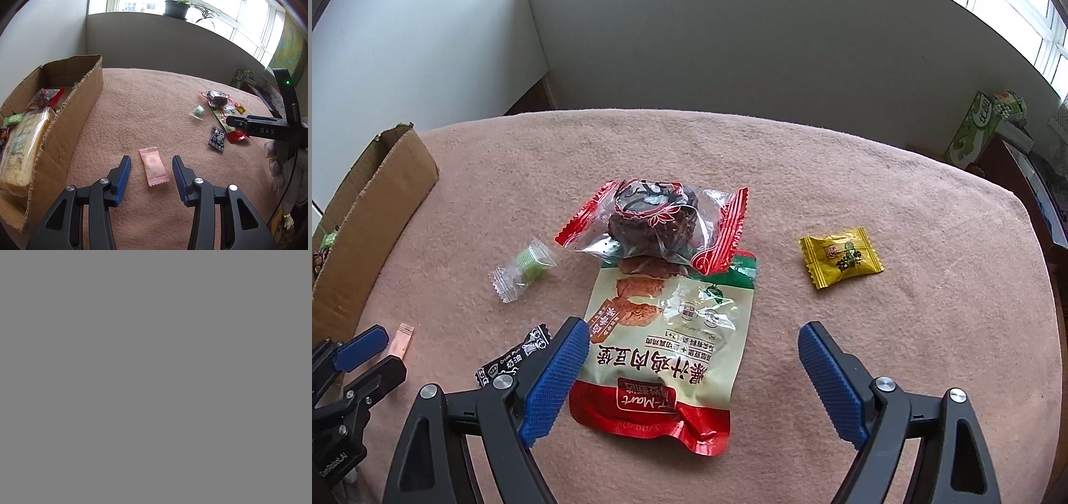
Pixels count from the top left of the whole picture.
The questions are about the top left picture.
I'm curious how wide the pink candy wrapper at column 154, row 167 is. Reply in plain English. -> roughly 0.8 inches
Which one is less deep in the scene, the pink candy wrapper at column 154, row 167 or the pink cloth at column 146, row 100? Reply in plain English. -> the pink candy wrapper
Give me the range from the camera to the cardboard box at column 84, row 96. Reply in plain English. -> Depth: 4.9 inches.
